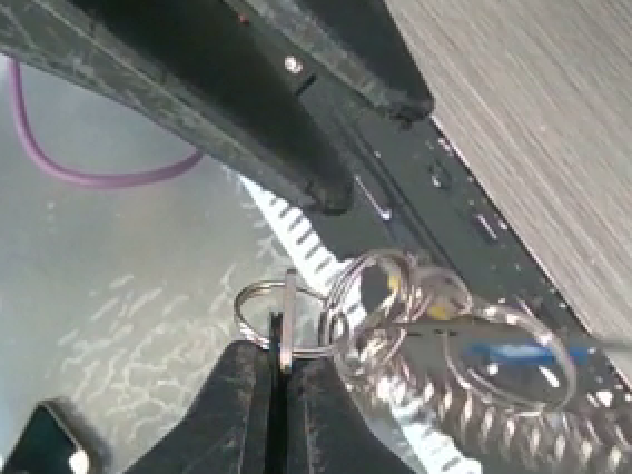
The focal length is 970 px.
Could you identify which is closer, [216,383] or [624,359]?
[216,383]

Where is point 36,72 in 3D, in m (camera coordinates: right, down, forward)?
(-0.217, -0.128, 0.746)

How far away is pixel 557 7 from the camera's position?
1.700 ft

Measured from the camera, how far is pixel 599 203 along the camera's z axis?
1.671 ft

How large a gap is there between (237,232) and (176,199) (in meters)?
0.057

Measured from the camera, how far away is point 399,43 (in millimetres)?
164

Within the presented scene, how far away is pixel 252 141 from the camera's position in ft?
0.552

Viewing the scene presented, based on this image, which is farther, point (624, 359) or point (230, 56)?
point (624, 359)

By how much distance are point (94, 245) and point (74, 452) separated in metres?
0.160

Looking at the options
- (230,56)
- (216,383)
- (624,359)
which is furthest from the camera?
(624,359)

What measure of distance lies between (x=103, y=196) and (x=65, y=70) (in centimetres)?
54.9

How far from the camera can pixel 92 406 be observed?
726 millimetres

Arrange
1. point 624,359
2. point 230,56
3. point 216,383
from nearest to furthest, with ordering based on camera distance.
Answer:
point 216,383
point 230,56
point 624,359

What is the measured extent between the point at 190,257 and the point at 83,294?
11.2 centimetres

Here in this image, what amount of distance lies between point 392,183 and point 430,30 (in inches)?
3.63

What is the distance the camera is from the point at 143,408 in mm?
695

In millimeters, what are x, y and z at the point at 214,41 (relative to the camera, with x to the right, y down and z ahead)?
(-19, -37, 180)

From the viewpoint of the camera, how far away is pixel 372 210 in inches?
22.93

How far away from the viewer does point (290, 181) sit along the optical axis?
0.170 m

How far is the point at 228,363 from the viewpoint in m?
0.128

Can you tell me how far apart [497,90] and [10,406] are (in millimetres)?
479

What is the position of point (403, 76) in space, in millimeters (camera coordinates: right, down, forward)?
(15, -27, 161)
